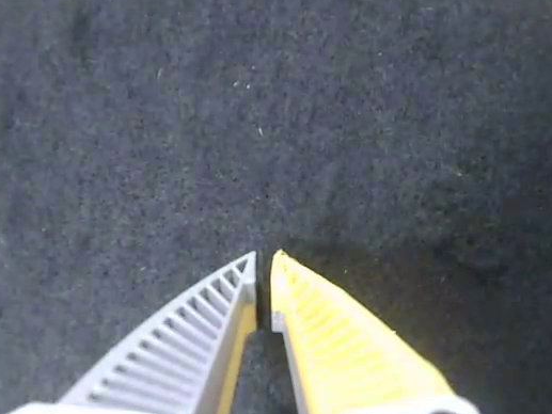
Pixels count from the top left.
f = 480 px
Q1. How much further from the lens than pixel x=119, y=356 is pixel x=88, y=324?
a. 89 mm
b. 327 mm
c. 170 mm
d. 46 mm
A1. d

Q2. I want to know how far pixel x=289, y=131 is from the camera.
a. 134 mm
b. 237 mm
A2. a

Q3. How far from the camera would you say pixel x=96, y=163 is?
a. 47 mm
b. 81 mm
c. 28 mm
d. 139 mm
A3. d

Q4. Find out if pixel x=471, y=191 is farther than 100 mm from the camera
a. Yes
b. No
A4. a

Q5. Find the real distance, not the image one, between pixel x=103, y=68 and pixel x=88, y=324.
a. 39 mm
b. 72 mm
A5. b

Q6. Camera-to-pixel x=551, y=378 range?
a. 329 mm
b. 205 mm
c. 529 mm
d. 127 mm
A6. d

